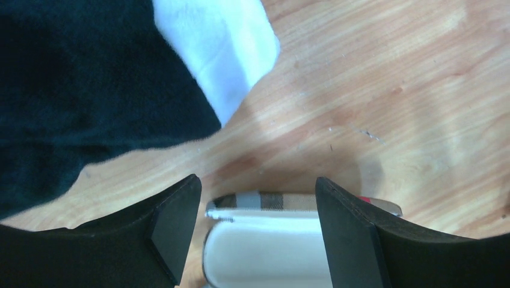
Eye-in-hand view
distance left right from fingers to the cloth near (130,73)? 2 in left
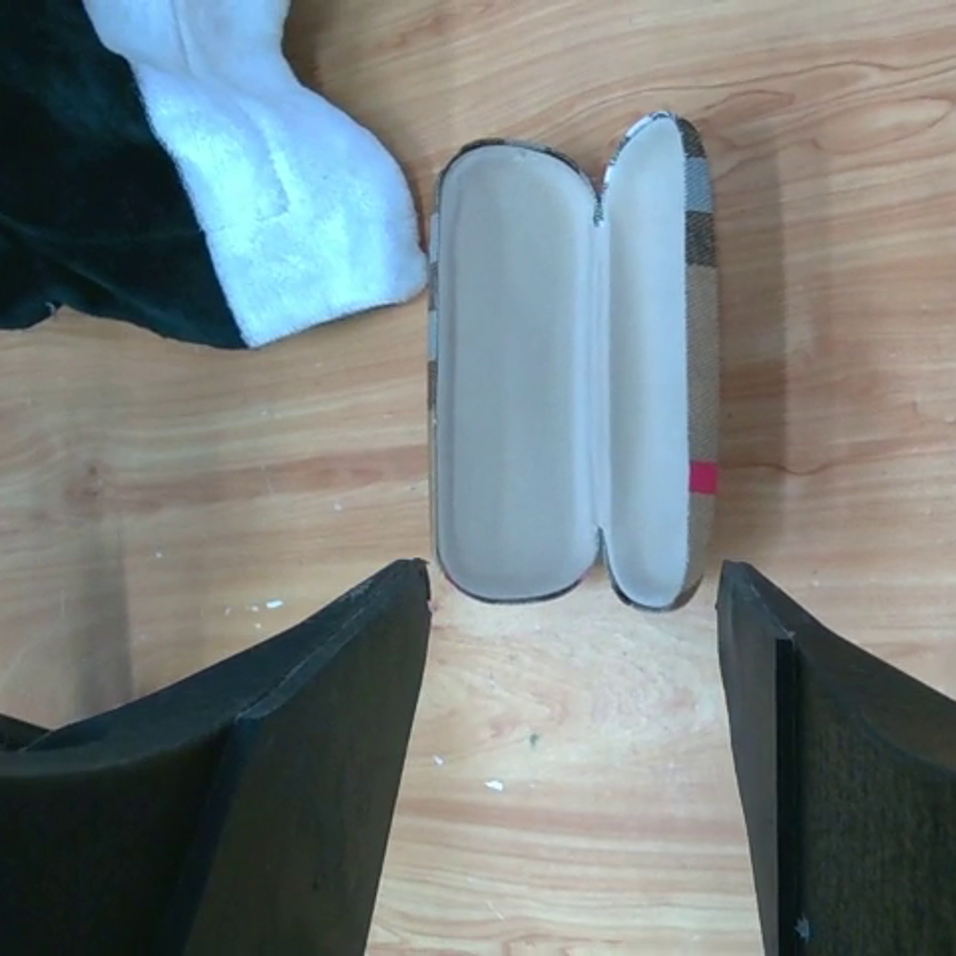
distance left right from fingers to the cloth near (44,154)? 7 in left
